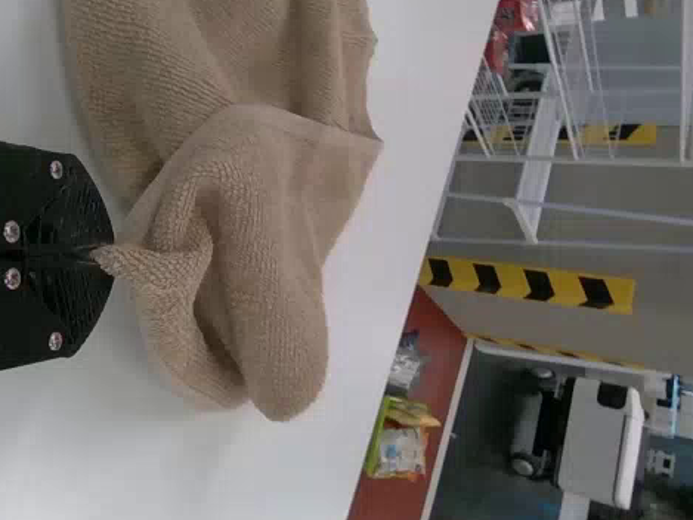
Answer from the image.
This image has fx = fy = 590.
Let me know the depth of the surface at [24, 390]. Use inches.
It's roughly 8.7 inches from the lens.
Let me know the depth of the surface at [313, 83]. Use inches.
It's roughly 11.9 inches from the lens.
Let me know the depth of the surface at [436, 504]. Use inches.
It's roughly 114.4 inches from the lens.
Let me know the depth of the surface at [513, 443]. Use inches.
It's roughly 157.9 inches from the lens.
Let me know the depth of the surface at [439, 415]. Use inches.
It's roughly 111.1 inches from the lens.
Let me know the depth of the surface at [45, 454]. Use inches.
It's roughly 9.1 inches from the lens.
